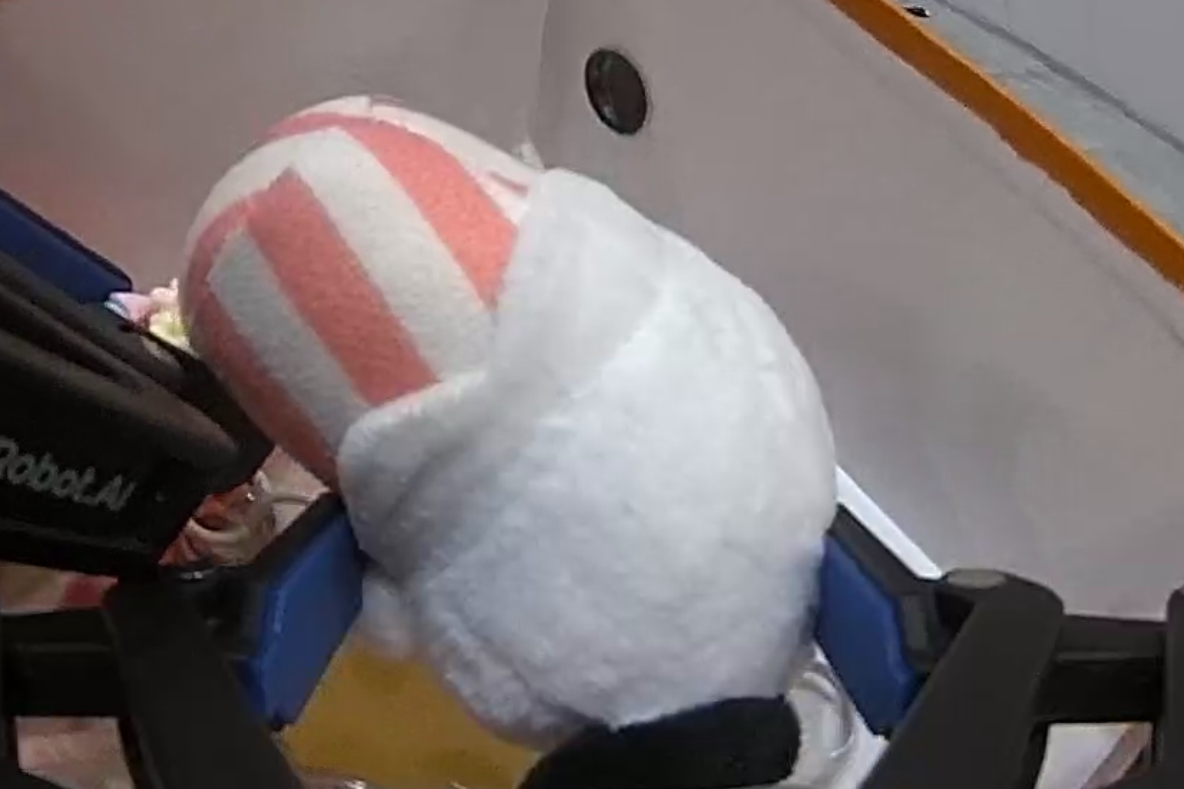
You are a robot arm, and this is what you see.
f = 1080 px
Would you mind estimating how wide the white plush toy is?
0.054 meters
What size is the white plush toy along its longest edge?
0.085 meters
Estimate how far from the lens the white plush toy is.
0.114 meters
